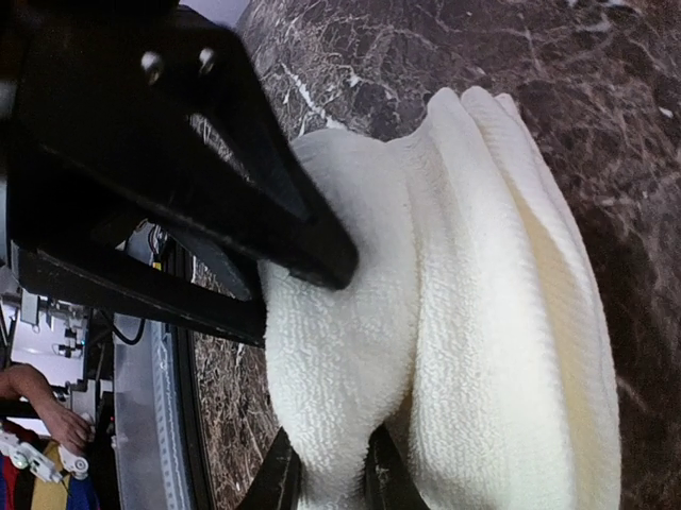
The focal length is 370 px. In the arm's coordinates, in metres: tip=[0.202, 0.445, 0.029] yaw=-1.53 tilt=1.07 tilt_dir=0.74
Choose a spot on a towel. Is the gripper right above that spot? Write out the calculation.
Towel: at (464, 339)
Where the gripper would land: (390, 428)
Error right in the picture ≈ 0.039 m
Error up in the picture ≈ 0.026 m
Picture right, in the arm's axes = (cos(yaw), sin(yaw)) = (cos(-1.53), sin(-1.53)) = (0.041, -0.999)
Picture up, in the arm's axes = (-sin(yaw), cos(yaw)) = (0.999, 0.041)
Move = error right * picture right + error up * picture up = 0.039 * (0.041, -0.999) + 0.026 * (0.999, 0.041) = (0.028, -0.038) m
Target = tip + move = (0.202, 0.445) + (0.028, -0.038) = (0.230, 0.407) m
Distance to move = sqrt(0.028^2 + (-0.038)^2) = 0.047 m
Lined up (within 0.02 m)? 0.047 >= 0.02, so no
